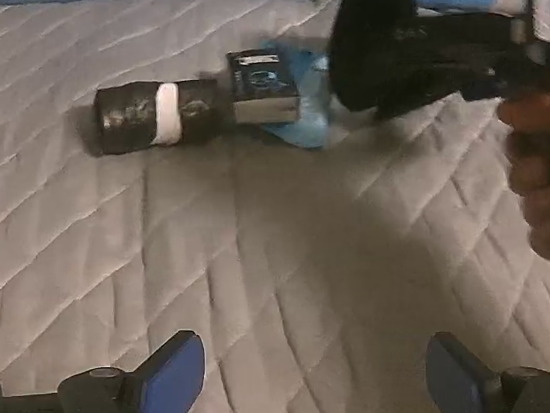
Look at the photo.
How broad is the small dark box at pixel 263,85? 0.05 metres
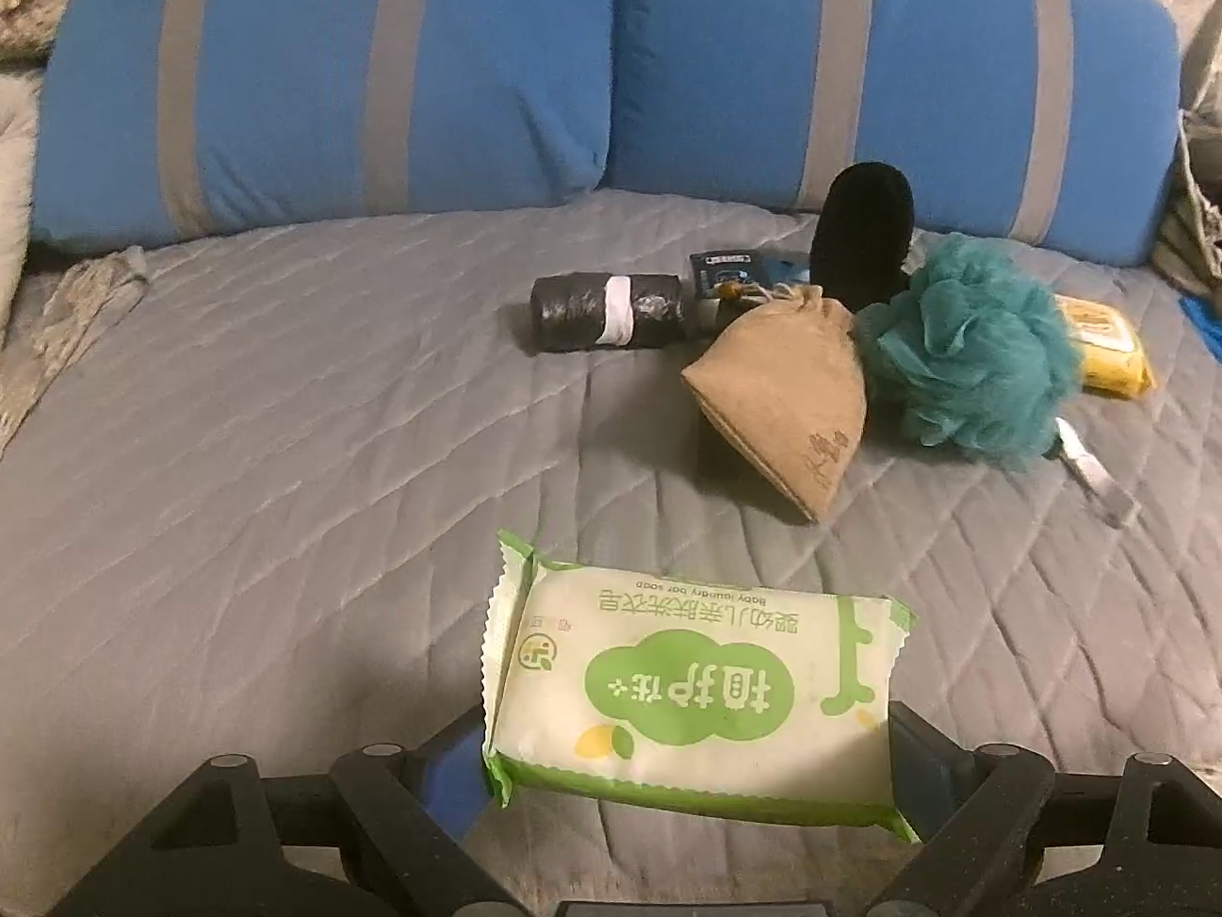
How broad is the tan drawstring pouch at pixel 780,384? 0.09 metres
